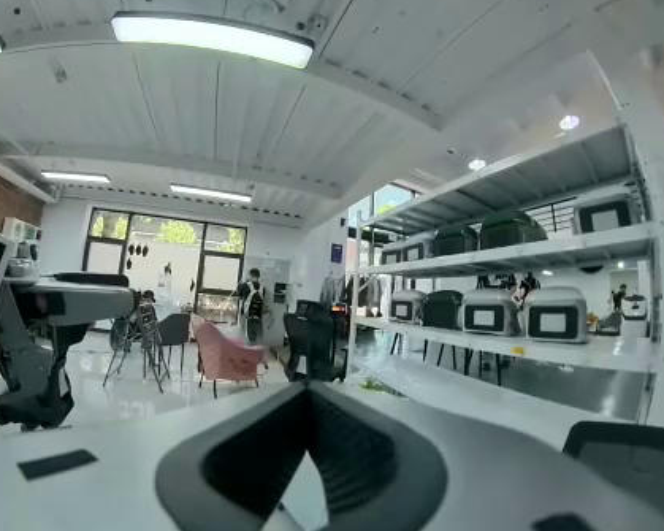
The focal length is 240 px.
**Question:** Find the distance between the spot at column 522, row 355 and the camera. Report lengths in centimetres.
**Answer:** 83.3 centimetres

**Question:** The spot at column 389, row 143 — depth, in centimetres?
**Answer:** 249.8 centimetres

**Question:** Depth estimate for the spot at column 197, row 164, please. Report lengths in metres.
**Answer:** 2.752 metres

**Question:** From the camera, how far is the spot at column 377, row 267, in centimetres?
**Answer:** 184.5 centimetres

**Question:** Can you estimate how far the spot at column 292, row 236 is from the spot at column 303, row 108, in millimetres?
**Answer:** 3489 millimetres

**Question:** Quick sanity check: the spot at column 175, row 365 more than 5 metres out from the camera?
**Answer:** Nope

